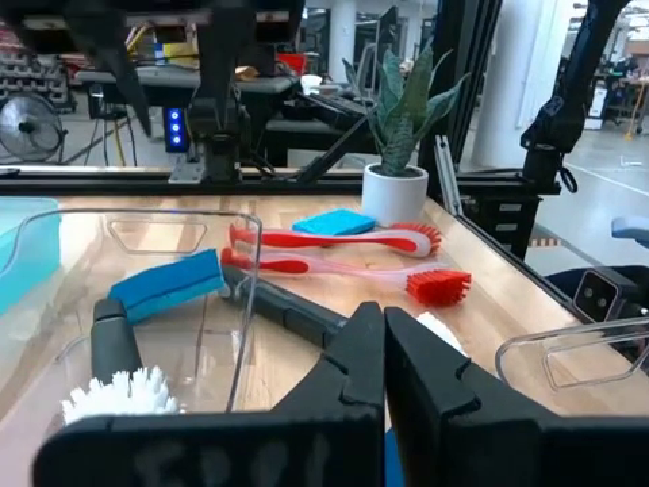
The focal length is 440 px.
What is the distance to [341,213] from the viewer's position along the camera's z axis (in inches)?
26.45

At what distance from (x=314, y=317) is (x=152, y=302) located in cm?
14.6

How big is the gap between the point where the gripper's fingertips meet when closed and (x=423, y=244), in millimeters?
480

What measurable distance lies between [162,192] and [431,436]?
2.528ft

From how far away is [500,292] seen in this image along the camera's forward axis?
48.7 cm

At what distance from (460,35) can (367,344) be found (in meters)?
0.833

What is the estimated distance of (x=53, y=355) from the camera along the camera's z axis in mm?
370

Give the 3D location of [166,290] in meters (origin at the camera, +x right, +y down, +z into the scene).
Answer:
(-0.141, 0.042, 0.400)

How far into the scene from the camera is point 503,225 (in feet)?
2.954

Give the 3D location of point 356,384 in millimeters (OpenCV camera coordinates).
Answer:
(5, 21, 66)

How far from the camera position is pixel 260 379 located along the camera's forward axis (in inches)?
13.71

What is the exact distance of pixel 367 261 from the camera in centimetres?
55.1

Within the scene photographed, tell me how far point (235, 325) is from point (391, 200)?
1.213 ft

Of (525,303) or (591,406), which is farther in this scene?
(525,303)

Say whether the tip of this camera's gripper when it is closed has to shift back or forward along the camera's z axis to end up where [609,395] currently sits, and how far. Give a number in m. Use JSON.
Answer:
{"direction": "forward", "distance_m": 0.220}

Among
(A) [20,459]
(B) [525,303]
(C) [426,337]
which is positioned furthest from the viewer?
(B) [525,303]

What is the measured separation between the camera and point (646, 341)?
36.0 cm

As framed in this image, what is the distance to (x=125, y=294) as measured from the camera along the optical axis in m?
0.395

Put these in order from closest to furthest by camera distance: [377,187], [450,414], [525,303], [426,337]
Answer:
[450,414] → [426,337] → [525,303] → [377,187]

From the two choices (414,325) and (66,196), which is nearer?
(414,325)

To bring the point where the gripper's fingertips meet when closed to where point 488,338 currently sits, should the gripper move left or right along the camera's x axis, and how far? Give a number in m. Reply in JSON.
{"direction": "right", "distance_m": 0.139}

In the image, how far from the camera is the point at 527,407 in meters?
0.059

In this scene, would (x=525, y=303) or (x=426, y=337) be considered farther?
(x=525, y=303)

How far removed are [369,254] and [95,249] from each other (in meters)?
0.340

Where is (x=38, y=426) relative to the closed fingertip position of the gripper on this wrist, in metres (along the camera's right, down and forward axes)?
(-0.209, 0.104, 0.194)

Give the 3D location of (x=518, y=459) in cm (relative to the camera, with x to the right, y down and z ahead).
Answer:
(1.8, 2.0, 4.0)

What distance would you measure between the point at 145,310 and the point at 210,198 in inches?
15.58
